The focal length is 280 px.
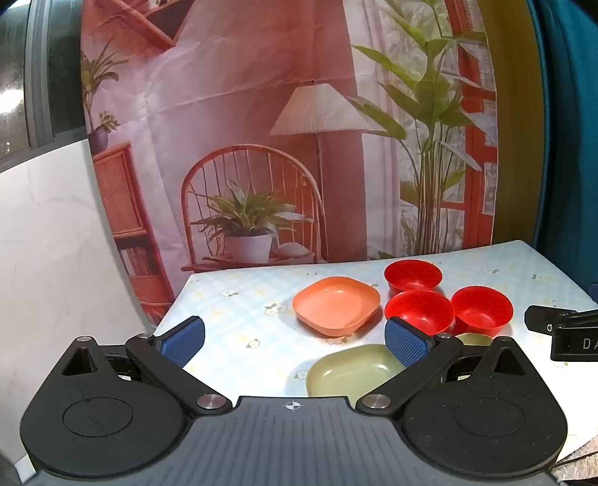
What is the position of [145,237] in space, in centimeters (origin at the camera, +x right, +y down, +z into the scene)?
(-49.7, -5.1, 84.7)

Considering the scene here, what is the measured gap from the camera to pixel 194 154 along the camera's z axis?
71.0cm

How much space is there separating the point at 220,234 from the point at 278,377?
516 mm

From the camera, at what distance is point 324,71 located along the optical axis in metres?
0.572

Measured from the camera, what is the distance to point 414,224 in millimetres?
719

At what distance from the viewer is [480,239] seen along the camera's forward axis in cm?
69.3

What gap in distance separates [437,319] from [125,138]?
938 millimetres

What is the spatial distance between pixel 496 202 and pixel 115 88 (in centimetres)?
119.8

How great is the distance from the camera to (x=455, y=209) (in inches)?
26.52

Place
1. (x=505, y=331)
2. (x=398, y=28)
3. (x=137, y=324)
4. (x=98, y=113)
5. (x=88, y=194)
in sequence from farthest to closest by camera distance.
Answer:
1. (x=137, y=324)
2. (x=88, y=194)
3. (x=98, y=113)
4. (x=398, y=28)
5. (x=505, y=331)

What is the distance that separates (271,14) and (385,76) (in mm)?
330

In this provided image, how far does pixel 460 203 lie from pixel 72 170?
131.7cm

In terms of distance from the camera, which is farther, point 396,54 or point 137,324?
point 137,324

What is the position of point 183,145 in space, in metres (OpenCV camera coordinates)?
(-0.308, -0.298, 0.703)

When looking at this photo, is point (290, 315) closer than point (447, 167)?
Yes

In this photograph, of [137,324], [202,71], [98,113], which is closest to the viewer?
[202,71]

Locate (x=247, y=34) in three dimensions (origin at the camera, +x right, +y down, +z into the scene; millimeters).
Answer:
(-116, -555, 544)

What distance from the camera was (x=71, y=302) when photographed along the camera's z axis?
0.825m

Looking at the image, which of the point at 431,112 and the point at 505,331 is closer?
the point at 505,331

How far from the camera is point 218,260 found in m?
0.851

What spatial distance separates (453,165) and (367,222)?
0.290 metres

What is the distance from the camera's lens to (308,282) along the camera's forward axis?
64.2 centimetres

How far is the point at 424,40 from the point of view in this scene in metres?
0.490
